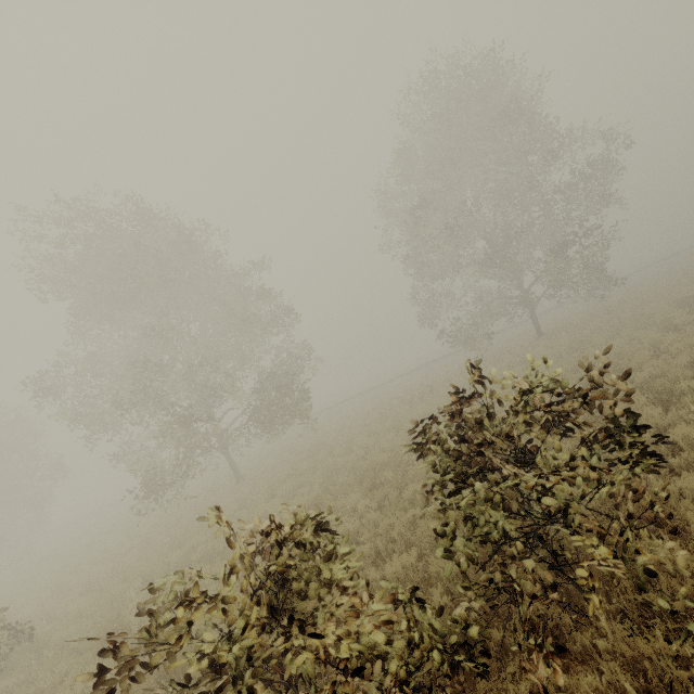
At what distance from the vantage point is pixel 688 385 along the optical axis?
839cm

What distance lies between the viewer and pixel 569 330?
853 inches

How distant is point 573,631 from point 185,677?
13.8 ft

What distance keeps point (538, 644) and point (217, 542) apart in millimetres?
10380

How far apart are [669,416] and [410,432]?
6437 mm

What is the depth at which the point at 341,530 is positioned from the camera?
796cm

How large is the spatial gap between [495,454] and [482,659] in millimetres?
1968

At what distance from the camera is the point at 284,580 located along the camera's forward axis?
11.0 feet

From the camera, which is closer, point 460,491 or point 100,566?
point 460,491

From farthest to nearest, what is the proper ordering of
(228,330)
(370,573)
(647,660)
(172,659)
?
(228,330), (370,573), (647,660), (172,659)

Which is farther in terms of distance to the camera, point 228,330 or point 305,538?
point 228,330

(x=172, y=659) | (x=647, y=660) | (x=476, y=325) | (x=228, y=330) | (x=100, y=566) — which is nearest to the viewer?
(x=172, y=659)

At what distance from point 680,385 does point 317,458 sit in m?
13.5

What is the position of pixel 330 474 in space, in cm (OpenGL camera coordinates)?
(-66, -503, -1371)

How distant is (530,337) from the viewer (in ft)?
88.1

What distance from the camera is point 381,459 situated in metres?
12.2

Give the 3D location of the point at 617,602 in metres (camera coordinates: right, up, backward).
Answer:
(3.27, -3.09, -4.20)

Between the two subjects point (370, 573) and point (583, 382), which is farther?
point (583, 382)

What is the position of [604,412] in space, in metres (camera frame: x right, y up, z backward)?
(2.54, -0.65, -3.42)

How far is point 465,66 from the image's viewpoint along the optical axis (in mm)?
17703

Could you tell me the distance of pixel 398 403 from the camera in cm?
2297
